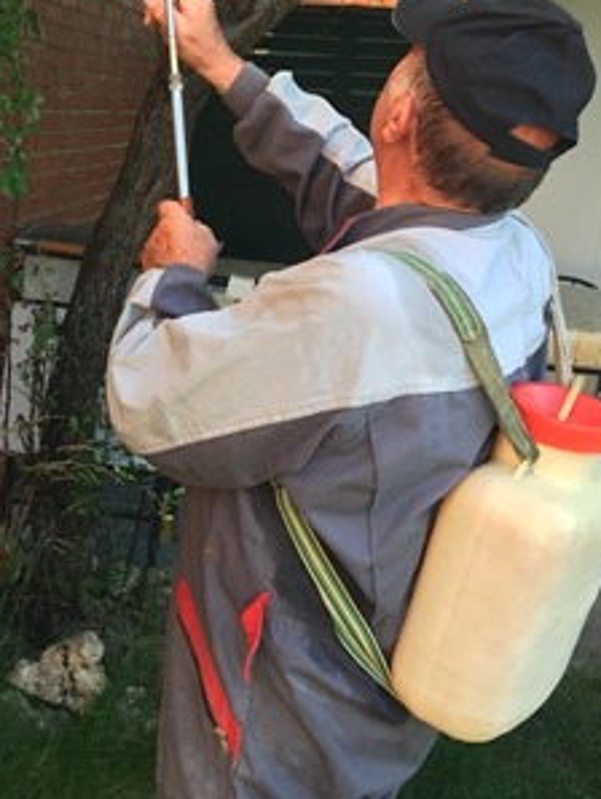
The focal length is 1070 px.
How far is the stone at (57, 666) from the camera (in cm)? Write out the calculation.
Edge pixels: (9, 676), (106, 675)
Actual span ~ 27.9 cm
Span in pixels = sqrt((106 - 9)**2 + (676 - 675)**2) = 97 px
Distance from the camera = focal length * actual span / span in pixels = 1070 * 27.9 / 97 = 307.8 cm
